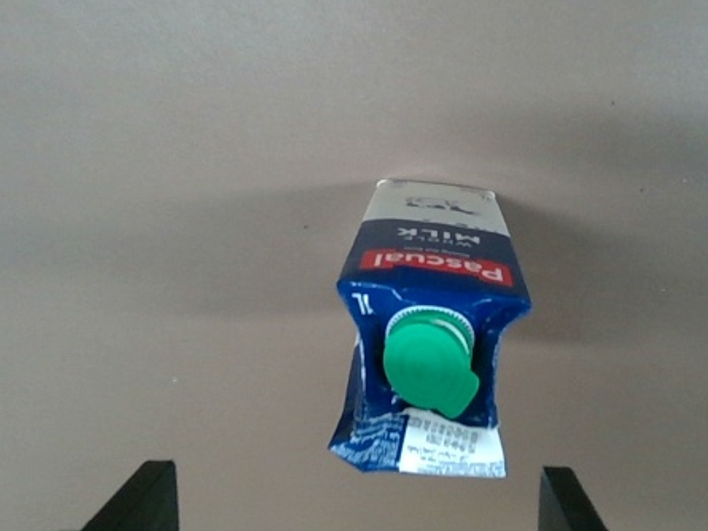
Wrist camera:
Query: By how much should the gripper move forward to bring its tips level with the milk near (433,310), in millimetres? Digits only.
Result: 57
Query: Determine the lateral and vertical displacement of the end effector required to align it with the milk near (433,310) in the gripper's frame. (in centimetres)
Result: right by 2.3 and up by 4.2
